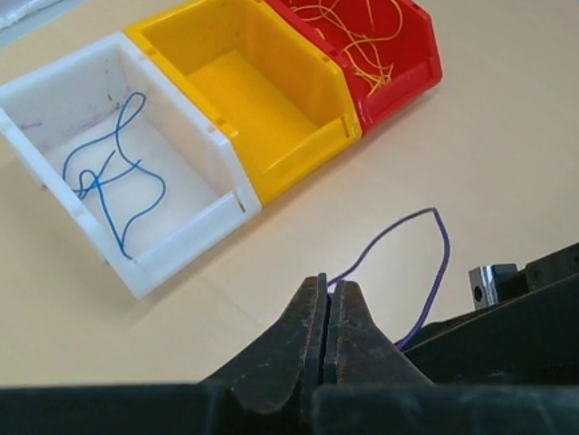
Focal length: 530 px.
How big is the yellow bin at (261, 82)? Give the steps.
Physical span ≈ 18.1 cm
Edge pixels: (192, 0), (323, 162)
Span in the image = √((323 − 192)² + (162 − 0)²) = 208 px
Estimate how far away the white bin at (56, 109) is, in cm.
40.8
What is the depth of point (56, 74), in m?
0.397
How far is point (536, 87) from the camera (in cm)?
59.7
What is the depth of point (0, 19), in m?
0.506
